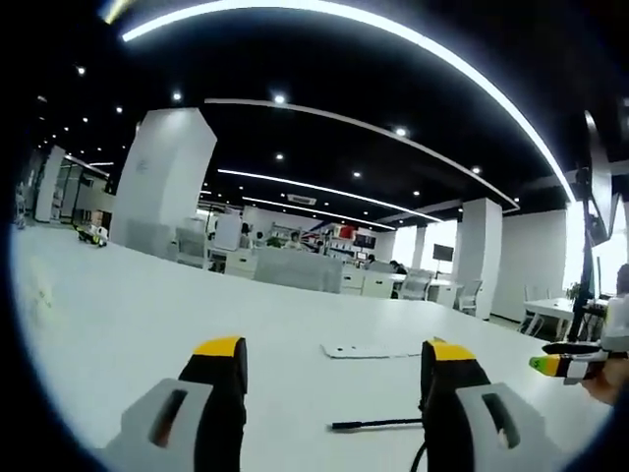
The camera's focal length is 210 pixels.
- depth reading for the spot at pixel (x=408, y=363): 1.1 ft
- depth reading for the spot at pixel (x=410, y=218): 18.4 ft
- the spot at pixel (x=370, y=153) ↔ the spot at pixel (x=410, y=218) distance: 8.7 ft
